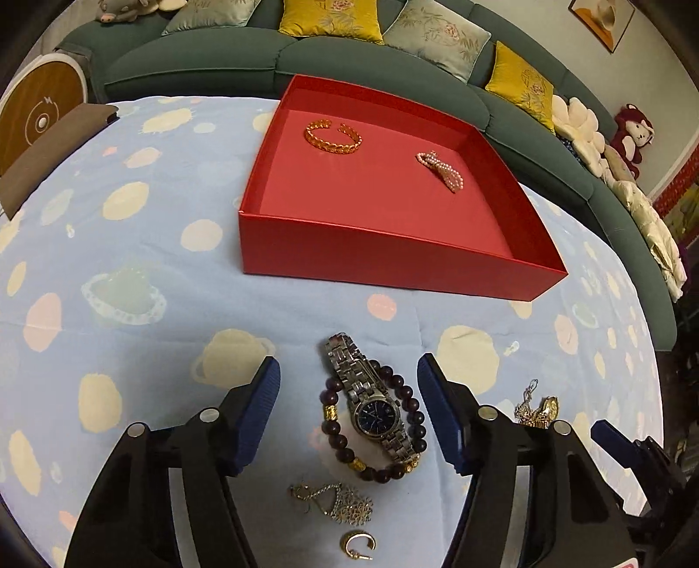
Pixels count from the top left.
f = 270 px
| width of the silver watch (cm) | 2 |
| the silver watch compared to the red tray, nearer | silver watch |
| spatial distance the red tray at (367,216) to the silver watch at (375,413) (cm) | 14 |
